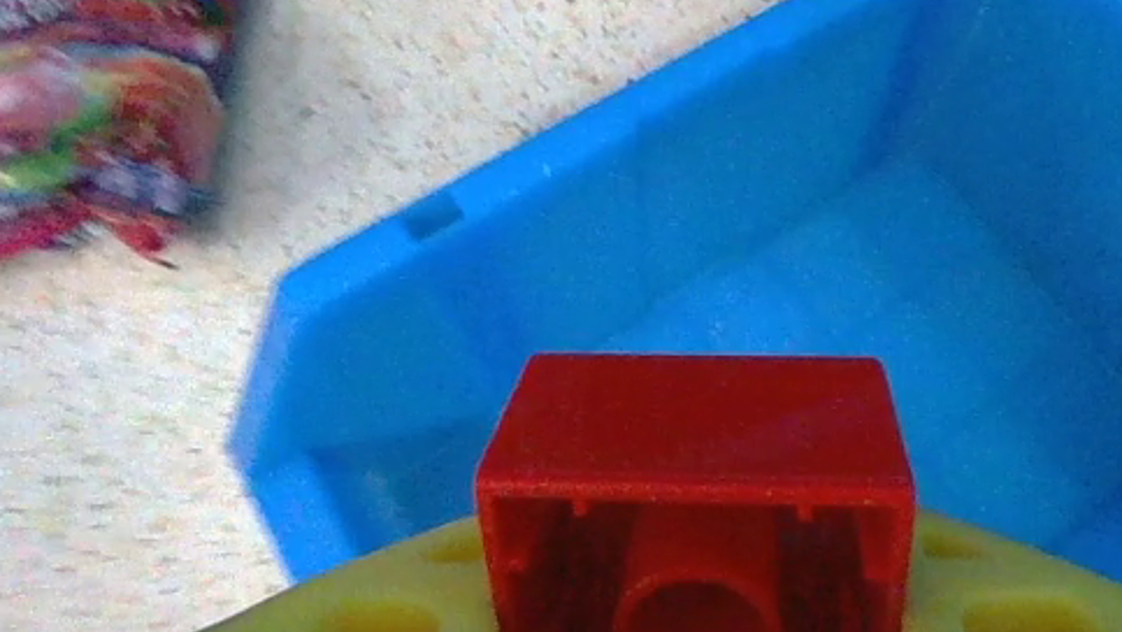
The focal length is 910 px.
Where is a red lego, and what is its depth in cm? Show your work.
Position in the image: (700, 519)
Edge pixels: (488, 559), (907, 559)
Size in the image = 907 - 488 = 419 px
Physical size ≈ 3.1 cm
Depth = focal length × physical size / size in the image = 910 × 3.1 / 419 = 6.7 cm
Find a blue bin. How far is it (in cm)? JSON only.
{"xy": [979, 166], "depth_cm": 29.0}
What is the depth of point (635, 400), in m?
0.076
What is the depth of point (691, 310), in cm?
29.2
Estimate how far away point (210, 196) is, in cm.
30.6
